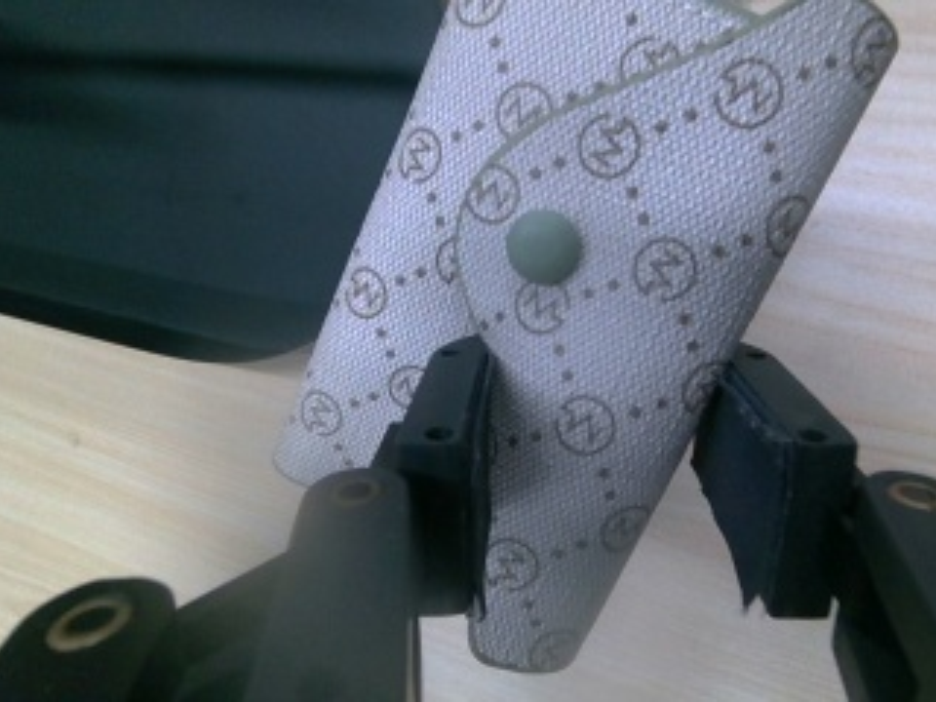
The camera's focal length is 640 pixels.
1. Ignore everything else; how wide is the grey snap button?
Roughly 0.4 in.
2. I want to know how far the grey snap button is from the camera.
Roughly 3.4 in.
